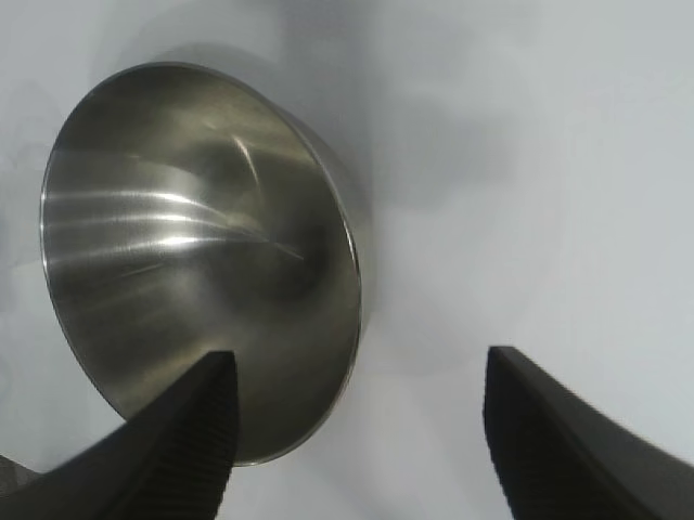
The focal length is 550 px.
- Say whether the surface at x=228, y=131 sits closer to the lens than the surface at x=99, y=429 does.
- yes
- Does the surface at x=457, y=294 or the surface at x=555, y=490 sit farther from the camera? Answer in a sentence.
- The farther one is the surface at x=457, y=294.
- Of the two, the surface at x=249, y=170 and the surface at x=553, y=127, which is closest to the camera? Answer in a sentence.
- It looks like the surface at x=553, y=127 is nearer.
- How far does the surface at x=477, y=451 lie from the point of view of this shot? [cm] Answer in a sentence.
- It's 31.4 cm away.
